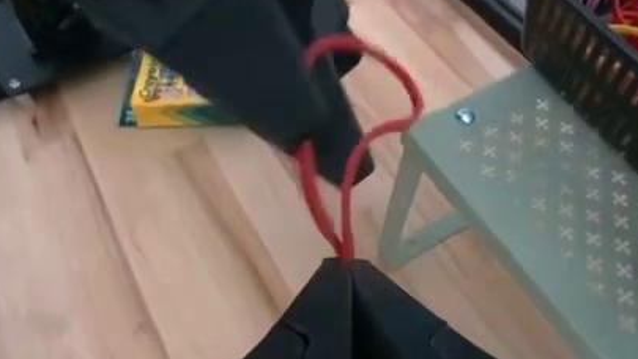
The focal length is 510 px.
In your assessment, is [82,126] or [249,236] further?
[82,126]

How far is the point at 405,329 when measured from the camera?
0.072 meters

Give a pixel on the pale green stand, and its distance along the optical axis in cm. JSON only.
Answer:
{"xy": [530, 189], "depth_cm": 22.3}

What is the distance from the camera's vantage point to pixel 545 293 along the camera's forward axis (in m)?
0.198

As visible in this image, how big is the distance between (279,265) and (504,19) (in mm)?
315

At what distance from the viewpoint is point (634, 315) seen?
193mm

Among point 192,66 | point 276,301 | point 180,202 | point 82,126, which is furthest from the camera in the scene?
point 82,126

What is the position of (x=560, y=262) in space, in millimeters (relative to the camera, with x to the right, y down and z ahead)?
(97, 33, 205)

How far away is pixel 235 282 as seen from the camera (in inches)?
14.17

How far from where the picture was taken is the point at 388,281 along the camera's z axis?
9.3 cm

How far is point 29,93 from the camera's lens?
0.456 m

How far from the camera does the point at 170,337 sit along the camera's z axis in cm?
33.8

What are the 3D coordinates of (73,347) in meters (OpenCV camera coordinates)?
(-0.166, 0.113, 0.335)

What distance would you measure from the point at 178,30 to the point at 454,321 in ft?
0.968

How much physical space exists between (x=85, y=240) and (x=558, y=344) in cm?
34.3

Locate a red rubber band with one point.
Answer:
(391,125)

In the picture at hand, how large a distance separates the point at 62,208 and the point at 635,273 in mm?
378

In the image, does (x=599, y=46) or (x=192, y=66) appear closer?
(x=192, y=66)

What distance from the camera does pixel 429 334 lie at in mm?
71
